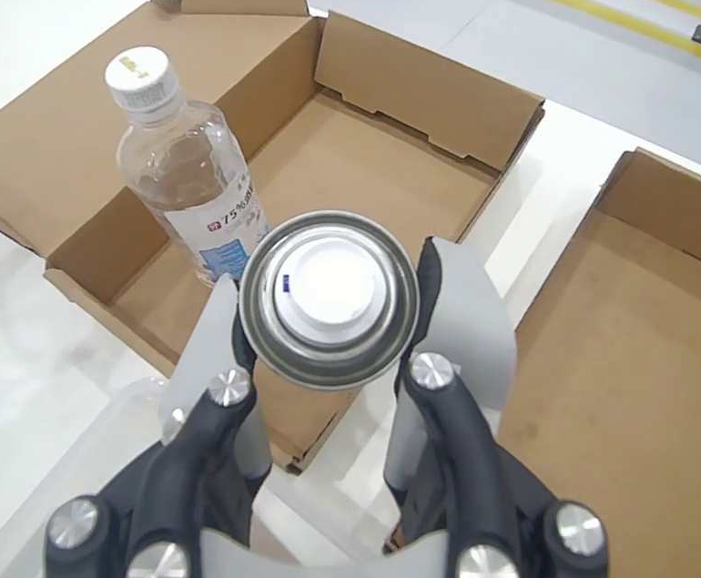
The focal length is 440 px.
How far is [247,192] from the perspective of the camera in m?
0.257

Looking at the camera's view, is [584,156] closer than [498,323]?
No

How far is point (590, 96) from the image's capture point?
1.589 m

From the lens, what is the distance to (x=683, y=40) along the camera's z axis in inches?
66.57

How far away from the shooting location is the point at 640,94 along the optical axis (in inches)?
62.68

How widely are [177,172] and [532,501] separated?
0.674 feet

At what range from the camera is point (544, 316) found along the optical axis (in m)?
0.328

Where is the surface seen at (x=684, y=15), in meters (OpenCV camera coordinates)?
(1.389, -1.136, 1.752)

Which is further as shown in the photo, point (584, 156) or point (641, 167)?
point (584, 156)

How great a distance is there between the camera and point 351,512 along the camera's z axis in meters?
0.274

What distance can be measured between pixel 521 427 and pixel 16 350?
37.7 centimetres

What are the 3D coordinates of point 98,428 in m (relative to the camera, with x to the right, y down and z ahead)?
(-0.120, 0.067, 0.202)

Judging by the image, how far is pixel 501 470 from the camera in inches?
2.77

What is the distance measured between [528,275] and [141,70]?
0.294 metres

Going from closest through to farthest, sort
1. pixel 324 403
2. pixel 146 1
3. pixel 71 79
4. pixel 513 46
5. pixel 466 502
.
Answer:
pixel 466 502, pixel 324 403, pixel 71 79, pixel 146 1, pixel 513 46

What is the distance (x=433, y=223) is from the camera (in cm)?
36.2

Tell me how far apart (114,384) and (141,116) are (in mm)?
204
